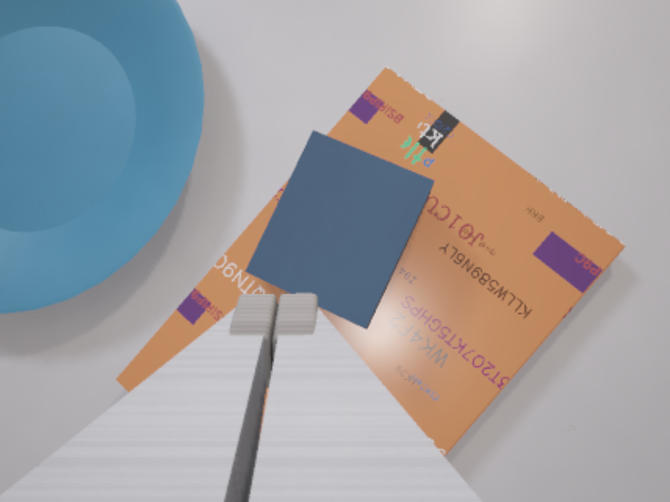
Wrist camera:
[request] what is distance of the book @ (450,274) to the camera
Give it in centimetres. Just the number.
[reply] 24.5
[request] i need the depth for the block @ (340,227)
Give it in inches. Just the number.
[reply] 8.7
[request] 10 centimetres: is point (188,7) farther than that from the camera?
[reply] yes
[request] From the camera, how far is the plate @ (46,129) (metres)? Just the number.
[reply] 0.285
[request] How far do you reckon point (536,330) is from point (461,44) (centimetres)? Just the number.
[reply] 14.9
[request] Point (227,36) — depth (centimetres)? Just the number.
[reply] 28.7
